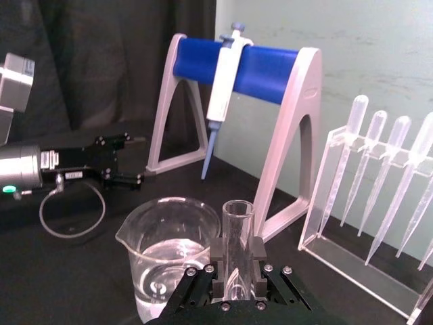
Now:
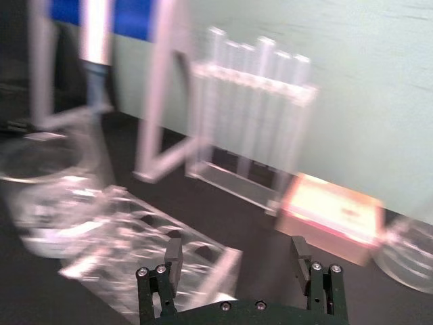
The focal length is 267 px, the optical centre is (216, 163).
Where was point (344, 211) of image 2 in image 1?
out of view
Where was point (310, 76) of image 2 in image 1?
out of view
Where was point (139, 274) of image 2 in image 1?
on the gripper
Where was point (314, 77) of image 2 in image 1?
out of view
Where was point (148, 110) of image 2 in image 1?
[264, 173]
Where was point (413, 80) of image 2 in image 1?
out of view
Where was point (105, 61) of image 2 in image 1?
[223, 119]
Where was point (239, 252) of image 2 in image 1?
out of view
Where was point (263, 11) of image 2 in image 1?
[386, 63]
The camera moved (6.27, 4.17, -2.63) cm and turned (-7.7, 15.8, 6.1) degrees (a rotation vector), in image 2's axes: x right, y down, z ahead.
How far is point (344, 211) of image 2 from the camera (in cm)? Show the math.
In image 1: out of view, so can't triangulate
Estimated depth ≈ 35.4 cm
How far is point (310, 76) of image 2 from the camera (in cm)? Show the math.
In image 1: out of view, so can't triangulate
Estimated depth ≈ 67.8 cm
